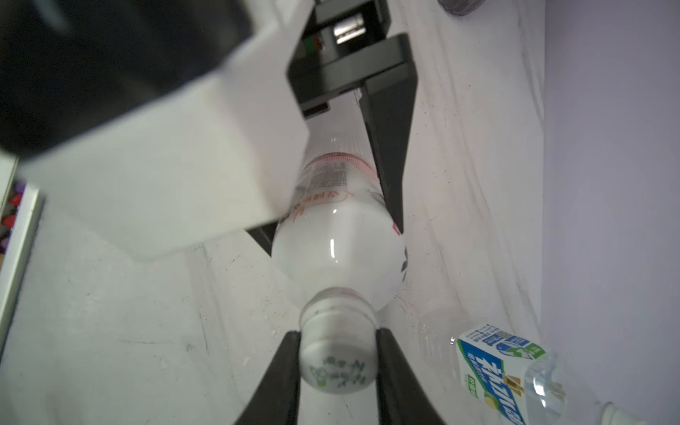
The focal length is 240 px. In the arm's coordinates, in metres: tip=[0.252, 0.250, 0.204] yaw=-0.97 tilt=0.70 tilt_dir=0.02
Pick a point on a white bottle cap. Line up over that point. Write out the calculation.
White bottle cap: pixel (337, 364)
Where the gripper would land: (337, 343)
Offset right in the picture ≈ -0.007 m
Offset up in the picture ≈ 0.000 m
Picture right, in the arm's axes = (cos(yaw), sin(yaw)) = (cos(-0.97), sin(-0.97)) = (0.565, -0.825)
Picture up, in the arm's axes = (-sin(yaw), cos(yaw)) = (0.825, 0.565)
Move = offset right * picture right + offset up * picture up = -0.007 * (0.565, -0.825) + 0.000 * (0.825, 0.565) = (-0.004, 0.006) m
New position = tip + move = (0.252, 0.250) + (-0.004, 0.006) = (0.248, 0.256) m
Length of the move = sqrt((-0.004)^2 + 0.006^2) = 0.007 m
Lined up before the move (within 0.02 m)? 0.007 < 0.02, so yes
